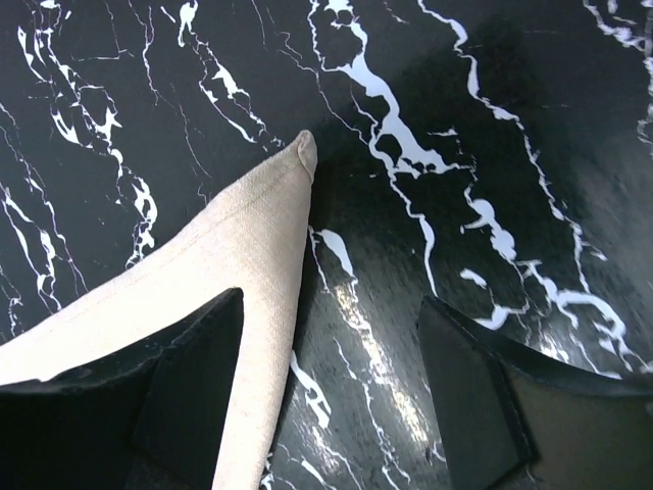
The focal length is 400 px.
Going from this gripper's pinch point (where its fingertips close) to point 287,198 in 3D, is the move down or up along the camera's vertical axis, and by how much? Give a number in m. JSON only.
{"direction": "up", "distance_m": 0.041}

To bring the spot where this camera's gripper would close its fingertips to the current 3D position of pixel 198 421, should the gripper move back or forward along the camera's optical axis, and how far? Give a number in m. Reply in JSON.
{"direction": "back", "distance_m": 0.048}

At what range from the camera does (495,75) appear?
154mm

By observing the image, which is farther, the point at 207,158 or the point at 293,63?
the point at 207,158

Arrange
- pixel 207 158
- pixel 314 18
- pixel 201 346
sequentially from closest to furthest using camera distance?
pixel 201 346 < pixel 314 18 < pixel 207 158

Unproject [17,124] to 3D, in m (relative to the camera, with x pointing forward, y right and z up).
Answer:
(0.267, -0.211, 0.085)

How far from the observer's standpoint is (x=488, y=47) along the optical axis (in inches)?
6.00

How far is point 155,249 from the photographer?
0.804 feet

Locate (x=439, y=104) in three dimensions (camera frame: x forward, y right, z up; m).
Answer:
(0.164, 0.045, 0.060)

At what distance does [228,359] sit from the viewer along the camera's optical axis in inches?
5.03

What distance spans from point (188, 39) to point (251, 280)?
0.417 ft

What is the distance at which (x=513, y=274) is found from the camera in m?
0.17

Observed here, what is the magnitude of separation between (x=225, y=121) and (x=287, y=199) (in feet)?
0.22

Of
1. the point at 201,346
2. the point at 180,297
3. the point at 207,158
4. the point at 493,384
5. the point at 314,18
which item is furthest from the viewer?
the point at 180,297

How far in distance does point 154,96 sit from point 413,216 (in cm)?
15.6

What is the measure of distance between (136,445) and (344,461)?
0.612 feet

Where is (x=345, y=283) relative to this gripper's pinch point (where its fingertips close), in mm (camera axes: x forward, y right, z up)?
(51, 9, 2)

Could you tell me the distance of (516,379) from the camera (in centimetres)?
7.1

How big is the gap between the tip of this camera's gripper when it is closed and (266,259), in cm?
4.4

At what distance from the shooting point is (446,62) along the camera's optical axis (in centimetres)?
15.9

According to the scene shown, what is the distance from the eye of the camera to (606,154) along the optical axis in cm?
14.6

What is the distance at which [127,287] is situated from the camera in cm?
26.0

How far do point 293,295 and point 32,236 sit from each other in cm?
22.4

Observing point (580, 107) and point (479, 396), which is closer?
point (479, 396)

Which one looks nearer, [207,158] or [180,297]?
[207,158]

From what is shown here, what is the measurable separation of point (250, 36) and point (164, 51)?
0.05 metres

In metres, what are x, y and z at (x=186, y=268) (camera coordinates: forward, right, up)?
(0.234, -0.085, -0.011)
